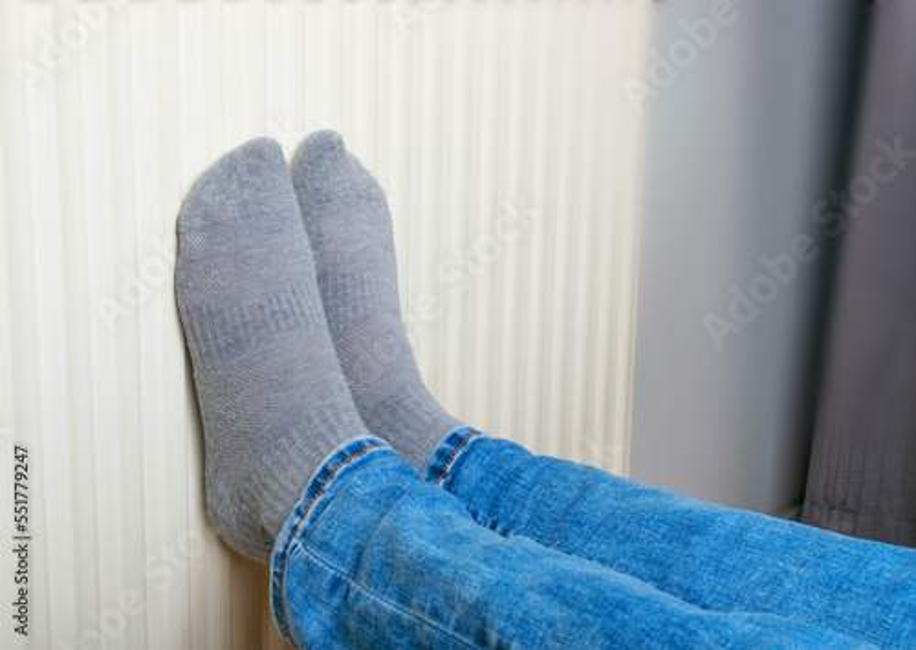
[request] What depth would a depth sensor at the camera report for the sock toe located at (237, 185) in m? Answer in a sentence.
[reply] It's roughly 0.976 m from the lens.
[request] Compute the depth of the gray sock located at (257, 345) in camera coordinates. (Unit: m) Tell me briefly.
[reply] Roughly 0.997 m from the viewpoint.
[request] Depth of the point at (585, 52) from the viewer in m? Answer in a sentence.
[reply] The depth is 1.183 m.
